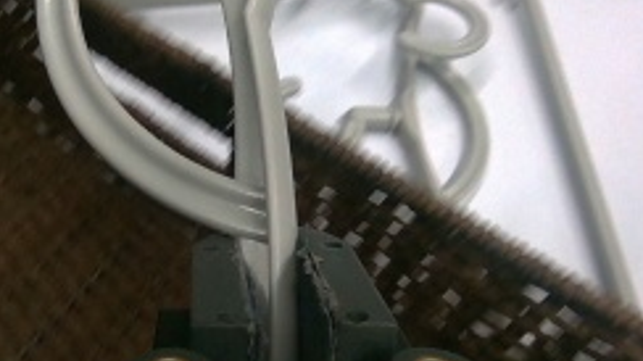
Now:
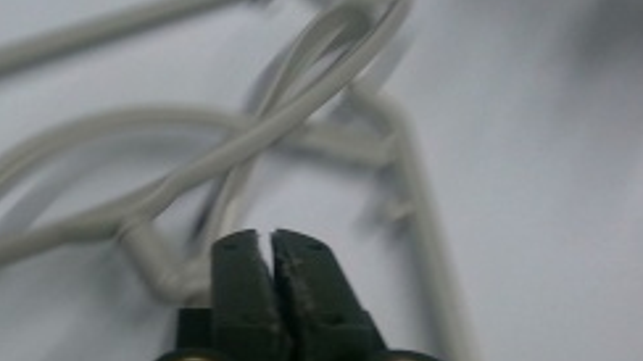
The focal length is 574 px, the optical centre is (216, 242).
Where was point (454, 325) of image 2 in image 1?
[546, 41]
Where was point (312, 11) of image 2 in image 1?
out of view
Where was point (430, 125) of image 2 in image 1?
out of view
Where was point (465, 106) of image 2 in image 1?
out of view
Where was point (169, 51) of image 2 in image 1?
out of view
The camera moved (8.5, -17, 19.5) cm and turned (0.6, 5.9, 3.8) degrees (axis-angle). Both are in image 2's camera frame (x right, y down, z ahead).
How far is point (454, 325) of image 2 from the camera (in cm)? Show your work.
Same point in image 1: (546, 41)
Lens distortion: small
Corrected for the turn = (546, 41) rotated by (-0.6, -5.9, -3.8) degrees = (458, 39)
Shift in y = 39 - 325 = -286 px
Pixels from centre = 39 - 242 = -203 px
Depth = (focal length * move down - pixels from centre * move ahead) / shift = (574 * (-17) - (-203) * 19.5) / (-286) = (-9758 - (-3958.5)) / (-286) = -5799.5 / (-286) = 20.3 cm
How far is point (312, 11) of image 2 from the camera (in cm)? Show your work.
Same point in image 1: out of view, so can't triangulate
Depth by eye ~ 27.3 cm
